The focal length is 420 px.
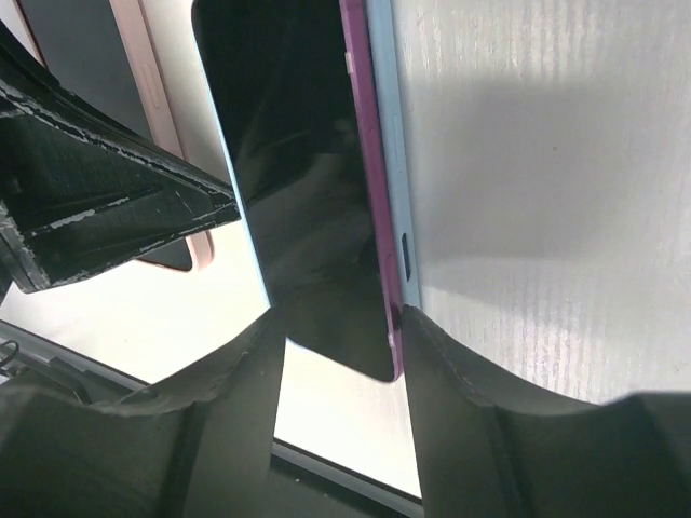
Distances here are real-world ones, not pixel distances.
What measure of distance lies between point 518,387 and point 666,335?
8.2cm

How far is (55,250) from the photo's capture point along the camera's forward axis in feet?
0.511

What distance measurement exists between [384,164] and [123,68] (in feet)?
0.428

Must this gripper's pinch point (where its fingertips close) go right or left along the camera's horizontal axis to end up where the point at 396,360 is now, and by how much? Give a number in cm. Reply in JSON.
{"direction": "right", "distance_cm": 1.9}

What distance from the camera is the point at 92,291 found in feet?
1.075

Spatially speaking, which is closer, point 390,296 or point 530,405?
point 530,405

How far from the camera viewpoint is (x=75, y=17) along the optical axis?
0.589 feet

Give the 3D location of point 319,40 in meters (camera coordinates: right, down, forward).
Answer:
(-0.007, -0.060, 0.112)

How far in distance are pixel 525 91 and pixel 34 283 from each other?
0.177m

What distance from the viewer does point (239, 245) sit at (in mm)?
209

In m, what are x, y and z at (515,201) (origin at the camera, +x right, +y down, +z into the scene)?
(0.053, -0.020, 0.131)

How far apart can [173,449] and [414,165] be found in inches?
4.55

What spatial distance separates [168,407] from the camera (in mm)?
64

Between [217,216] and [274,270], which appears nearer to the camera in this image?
[274,270]

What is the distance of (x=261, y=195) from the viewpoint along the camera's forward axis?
0.145m

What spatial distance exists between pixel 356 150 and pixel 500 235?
0.057 meters

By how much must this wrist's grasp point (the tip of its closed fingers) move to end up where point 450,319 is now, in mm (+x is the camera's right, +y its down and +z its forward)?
(42, 4, 16)

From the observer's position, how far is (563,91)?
0.112 metres

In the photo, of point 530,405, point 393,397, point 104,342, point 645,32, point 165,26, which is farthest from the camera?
point 104,342

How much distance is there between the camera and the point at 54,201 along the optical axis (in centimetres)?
15.3

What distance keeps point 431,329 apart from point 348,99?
67mm

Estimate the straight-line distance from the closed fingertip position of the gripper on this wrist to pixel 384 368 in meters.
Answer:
0.025

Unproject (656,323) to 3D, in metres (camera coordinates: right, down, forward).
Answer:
(0.094, 0.018, 0.127)

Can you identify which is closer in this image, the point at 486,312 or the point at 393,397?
the point at 486,312

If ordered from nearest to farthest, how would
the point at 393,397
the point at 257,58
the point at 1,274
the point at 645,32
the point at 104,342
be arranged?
1. the point at 645,32
2. the point at 257,58
3. the point at 1,274
4. the point at 393,397
5. the point at 104,342

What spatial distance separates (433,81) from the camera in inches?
5.02

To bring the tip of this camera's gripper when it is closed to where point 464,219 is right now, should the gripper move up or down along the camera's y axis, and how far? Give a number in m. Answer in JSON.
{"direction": "up", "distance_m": 0.033}
